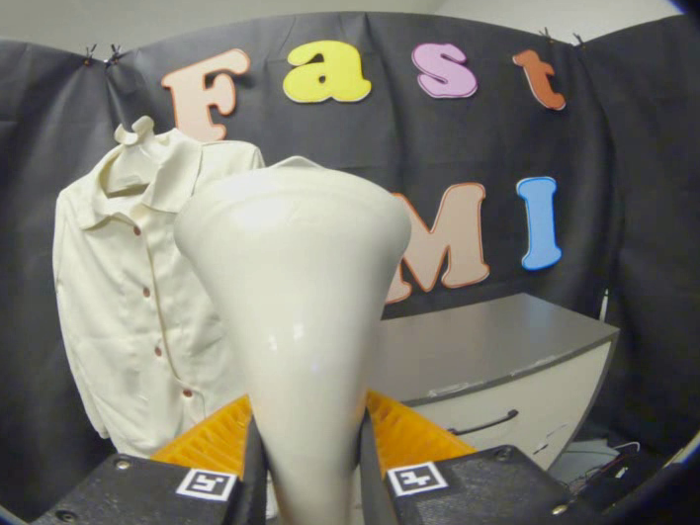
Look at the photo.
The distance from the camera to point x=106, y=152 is 63.6 cm.
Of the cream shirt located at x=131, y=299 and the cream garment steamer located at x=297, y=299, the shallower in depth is the cream garment steamer.
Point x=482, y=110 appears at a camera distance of 75.2 cm.
